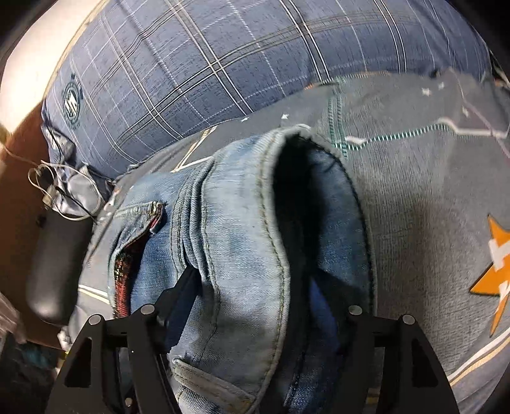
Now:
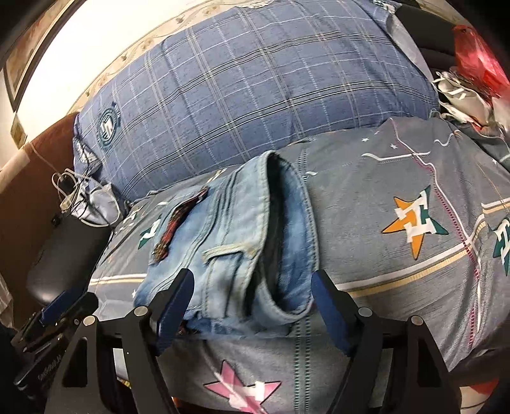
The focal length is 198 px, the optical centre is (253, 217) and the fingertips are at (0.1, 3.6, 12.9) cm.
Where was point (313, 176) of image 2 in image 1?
[358, 148]
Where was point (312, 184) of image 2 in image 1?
[360, 165]
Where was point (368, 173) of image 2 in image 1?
[450, 156]
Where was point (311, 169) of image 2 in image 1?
[352, 133]
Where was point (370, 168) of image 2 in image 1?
[451, 148]
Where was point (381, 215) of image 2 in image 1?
[472, 252]
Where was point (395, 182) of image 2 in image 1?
[485, 186]
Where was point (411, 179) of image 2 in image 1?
[503, 184]
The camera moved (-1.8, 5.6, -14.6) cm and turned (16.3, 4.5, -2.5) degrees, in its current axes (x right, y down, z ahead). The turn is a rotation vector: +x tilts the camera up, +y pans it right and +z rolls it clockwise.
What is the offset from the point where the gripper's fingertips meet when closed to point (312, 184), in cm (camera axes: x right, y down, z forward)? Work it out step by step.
Same point in image 1: (360, 165)
Lens distortion: large, but it mostly cancels out here
Corrected for the turn = (360, 165) rotated by (-16.3, -4.5, 2.5) degrees = (339, 227)
Shift in y = 227 - 184 = 43 px
Pixels from centre = 227 - 217 = 10 px
Depth = (focal length * move down - pixels from centre * move ahead) / shift = (198 * 5.6 - 10 * (-14.6)) / 43 = (1108.8 - (-146)) / 43 = 1254.8 / 43 = 29.2 cm
Right of the camera ~ 9.1 cm
Down from the camera ~ -5.1 cm
From the fingertips = (right, down, depth) - fingertips = (9.1, -5.1, 29.2) - (0.1, 3.6, 12.9) = (9.0, -8.7, 16.3) cm
Between the fingers? no
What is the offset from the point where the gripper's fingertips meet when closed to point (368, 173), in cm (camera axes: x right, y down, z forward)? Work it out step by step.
Same point in image 1: (450, 156)
Lens distortion: too large to triangulate
Estimated depth ~ 26.1 cm
Right of the camera ~ 17.6 cm
Down from the camera ~ -6.9 cm
From the fingertips = (right, down, depth) - fingertips = (17.6, -6.9, 26.1) - (0.1, 3.6, 12.9) = (17.5, -10.5, 13.2) cm
Between the fingers? no
